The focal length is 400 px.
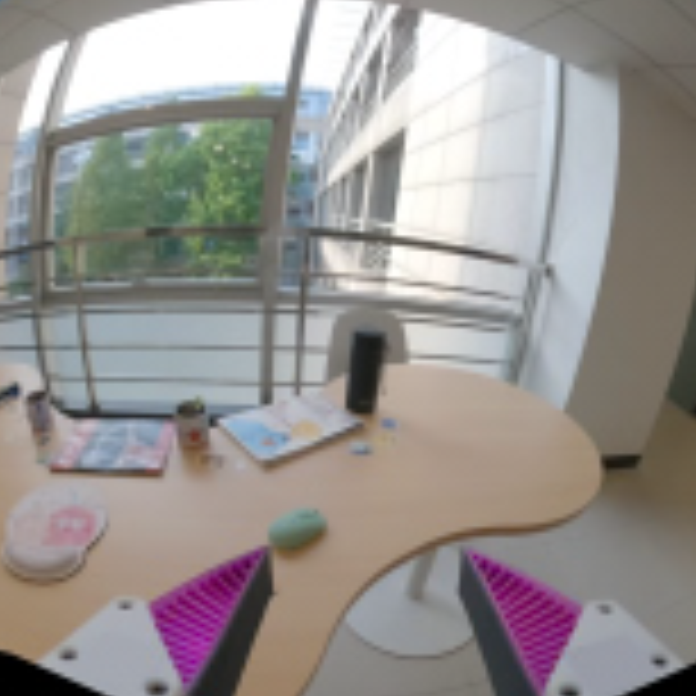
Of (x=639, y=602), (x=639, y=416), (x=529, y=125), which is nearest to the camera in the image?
(x=639, y=602)

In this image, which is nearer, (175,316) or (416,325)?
(175,316)

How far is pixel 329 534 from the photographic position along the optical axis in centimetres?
59.3

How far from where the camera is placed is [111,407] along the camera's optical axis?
214.1 centimetres

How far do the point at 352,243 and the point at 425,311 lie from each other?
1.902ft

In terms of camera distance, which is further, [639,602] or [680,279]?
[680,279]

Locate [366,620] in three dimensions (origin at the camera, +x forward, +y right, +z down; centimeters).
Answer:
(110.9, 5.4, 90.7)

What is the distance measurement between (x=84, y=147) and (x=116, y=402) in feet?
5.311

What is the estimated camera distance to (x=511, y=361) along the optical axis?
2.415 metres

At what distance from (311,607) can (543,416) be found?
92.4 cm

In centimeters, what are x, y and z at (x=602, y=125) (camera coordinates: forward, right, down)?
(156.7, 134.8, -130.6)

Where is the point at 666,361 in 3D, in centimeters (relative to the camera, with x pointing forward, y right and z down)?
(195.1, 203.7, -0.4)

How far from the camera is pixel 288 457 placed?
789 millimetres

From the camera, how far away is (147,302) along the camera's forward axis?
2.039 m

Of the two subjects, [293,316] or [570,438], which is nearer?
[570,438]

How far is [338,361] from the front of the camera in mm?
1728

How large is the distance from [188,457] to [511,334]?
2.148 metres

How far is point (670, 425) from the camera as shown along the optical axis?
117.39 inches

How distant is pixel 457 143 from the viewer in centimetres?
337.2

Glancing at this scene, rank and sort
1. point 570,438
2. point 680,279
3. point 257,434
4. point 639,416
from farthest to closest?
1. point 639,416
2. point 680,279
3. point 570,438
4. point 257,434

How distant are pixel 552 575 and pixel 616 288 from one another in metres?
1.481

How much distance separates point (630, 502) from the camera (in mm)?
1844

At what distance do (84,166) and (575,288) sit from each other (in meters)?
2.884
